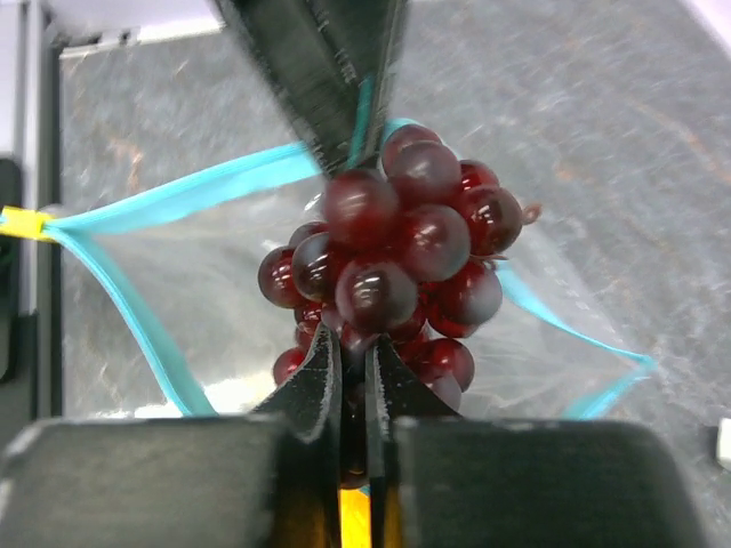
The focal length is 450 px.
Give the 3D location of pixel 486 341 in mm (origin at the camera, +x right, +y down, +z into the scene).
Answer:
(94, 51, 342)

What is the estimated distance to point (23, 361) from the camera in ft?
1.035

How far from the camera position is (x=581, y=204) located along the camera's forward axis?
15.76 inches

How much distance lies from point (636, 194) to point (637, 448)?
0.451 m

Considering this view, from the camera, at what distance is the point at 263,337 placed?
0.334 m

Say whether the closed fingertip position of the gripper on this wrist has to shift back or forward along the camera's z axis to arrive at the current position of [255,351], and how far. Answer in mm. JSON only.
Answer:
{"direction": "forward", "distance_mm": 180}

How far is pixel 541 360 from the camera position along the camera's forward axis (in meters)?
0.338

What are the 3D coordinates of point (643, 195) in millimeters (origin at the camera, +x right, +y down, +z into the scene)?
(259, -73, 408)

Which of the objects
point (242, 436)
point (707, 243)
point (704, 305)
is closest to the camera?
point (242, 436)

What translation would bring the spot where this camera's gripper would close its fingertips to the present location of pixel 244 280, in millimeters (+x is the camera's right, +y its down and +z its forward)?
(-92, -17, 203)

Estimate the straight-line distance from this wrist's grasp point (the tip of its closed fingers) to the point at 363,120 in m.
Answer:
0.073

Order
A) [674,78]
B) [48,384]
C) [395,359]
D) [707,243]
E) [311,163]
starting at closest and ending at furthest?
[395,359] < [311,163] < [48,384] < [707,243] < [674,78]

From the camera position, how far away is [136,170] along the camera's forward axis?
39.0 cm

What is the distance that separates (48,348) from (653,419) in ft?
1.462

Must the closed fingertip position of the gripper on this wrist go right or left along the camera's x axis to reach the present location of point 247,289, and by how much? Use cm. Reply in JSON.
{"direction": "left", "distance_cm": 8.9}

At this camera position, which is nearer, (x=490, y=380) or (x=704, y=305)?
(x=490, y=380)

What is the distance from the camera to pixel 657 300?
36.5cm

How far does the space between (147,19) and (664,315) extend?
594 mm

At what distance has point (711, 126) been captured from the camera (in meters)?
0.449

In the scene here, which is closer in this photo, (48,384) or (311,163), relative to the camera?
(311,163)

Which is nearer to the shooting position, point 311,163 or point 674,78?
point 311,163

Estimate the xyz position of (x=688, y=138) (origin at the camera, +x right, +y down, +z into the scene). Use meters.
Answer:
(0.324, -0.136, 0.441)

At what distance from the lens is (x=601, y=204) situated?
15.80 inches

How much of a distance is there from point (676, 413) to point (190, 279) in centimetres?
38.2

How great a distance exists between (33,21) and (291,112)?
0.497m

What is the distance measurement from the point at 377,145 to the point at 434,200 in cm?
4.0

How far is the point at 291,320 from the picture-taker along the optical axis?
34.0cm
